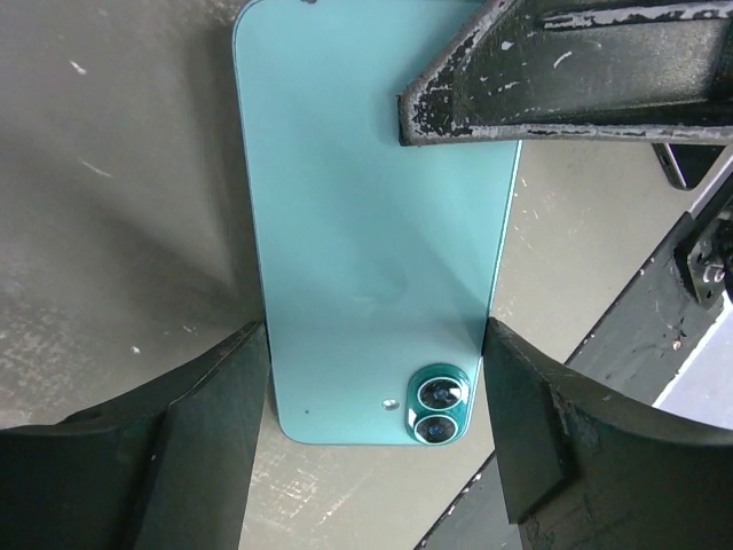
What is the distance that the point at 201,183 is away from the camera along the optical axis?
0.130 meters

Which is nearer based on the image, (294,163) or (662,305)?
(294,163)

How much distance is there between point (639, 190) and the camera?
9.45 inches

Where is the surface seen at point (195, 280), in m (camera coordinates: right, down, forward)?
(-0.055, 0.001, 0.138)

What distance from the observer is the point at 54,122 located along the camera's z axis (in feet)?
0.356

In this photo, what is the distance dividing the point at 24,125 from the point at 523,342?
137 millimetres

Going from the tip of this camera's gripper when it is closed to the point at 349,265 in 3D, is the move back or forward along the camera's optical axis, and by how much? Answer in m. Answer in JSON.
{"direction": "back", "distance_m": 0.019}

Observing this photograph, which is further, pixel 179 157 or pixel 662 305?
pixel 662 305

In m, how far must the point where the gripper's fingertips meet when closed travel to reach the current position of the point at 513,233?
0.091

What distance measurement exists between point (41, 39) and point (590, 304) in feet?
0.853

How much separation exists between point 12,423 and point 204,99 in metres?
0.106

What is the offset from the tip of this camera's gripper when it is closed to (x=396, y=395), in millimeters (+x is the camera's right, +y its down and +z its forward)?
(7, 22, 3)

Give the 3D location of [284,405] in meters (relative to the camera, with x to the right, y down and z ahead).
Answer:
(-0.030, 0.044, 0.154)

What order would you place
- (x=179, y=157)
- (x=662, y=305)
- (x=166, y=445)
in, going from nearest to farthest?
1. (x=166, y=445)
2. (x=179, y=157)
3. (x=662, y=305)

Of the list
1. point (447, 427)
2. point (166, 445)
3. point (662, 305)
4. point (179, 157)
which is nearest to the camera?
point (166, 445)

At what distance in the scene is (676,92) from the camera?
0.297ft

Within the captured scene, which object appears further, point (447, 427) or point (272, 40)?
point (447, 427)

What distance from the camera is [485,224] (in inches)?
4.95

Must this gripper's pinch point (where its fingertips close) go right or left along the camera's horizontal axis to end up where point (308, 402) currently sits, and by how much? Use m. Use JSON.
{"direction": "left", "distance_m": 0.023}

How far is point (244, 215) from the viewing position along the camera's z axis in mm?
139

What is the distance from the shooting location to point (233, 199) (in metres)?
0.136

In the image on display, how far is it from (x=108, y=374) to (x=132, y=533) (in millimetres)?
77

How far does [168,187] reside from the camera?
0.126m

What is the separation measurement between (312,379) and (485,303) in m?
0.062

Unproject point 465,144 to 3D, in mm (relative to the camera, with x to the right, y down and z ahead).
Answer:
(24, -34, 115)

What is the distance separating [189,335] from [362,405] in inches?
2.43

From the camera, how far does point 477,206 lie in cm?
12.3
